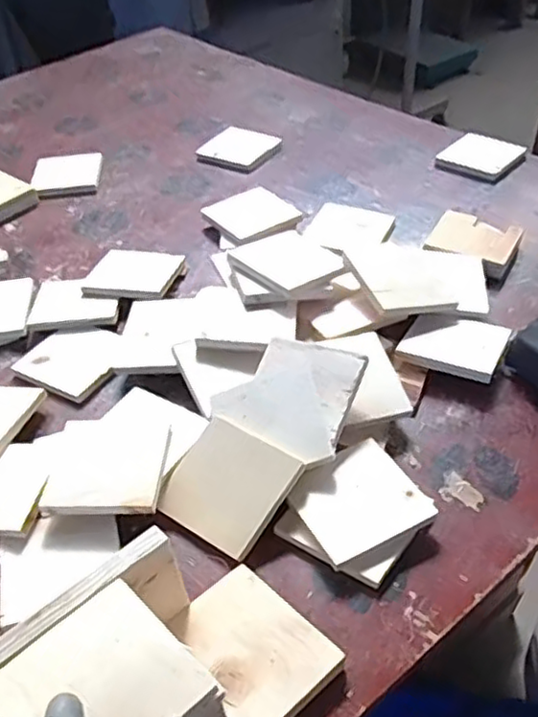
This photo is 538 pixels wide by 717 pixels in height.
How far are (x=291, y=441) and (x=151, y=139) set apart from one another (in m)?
0.671

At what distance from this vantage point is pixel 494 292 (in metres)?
0.727

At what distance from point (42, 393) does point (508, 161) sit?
2.197 ft

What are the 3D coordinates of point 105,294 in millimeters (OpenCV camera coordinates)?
(-172, -59, 728)

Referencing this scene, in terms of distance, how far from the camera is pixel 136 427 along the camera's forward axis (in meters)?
0.561

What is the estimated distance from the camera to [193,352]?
61.3 centimetres

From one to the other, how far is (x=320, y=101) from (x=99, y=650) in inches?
37.68

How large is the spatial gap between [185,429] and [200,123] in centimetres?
67.9

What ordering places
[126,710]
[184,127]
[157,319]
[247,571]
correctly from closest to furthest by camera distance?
[126,710]
[247,571]
[157,319]
[184,127]

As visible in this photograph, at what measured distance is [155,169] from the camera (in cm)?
97.7

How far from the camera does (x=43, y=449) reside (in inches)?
21.87

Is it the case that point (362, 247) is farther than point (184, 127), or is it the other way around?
point (184, 127)

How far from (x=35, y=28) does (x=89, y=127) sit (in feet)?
4.286

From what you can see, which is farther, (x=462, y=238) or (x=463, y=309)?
(x=462, y=238)

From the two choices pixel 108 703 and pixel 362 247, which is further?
pixel 362 247

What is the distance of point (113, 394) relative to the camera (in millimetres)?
636

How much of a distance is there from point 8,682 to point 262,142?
82.8 cm

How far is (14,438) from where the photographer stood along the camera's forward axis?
0.582 meters

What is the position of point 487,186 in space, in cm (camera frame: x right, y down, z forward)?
(27.7, -20.7, 90.6)

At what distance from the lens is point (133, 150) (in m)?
1.025

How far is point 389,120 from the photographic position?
3.506 feet

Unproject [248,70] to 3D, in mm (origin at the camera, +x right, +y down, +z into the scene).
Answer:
(-36, -472, 1246)

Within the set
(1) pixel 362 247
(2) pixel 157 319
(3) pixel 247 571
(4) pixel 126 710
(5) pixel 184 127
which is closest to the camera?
(4) pixel 126 710
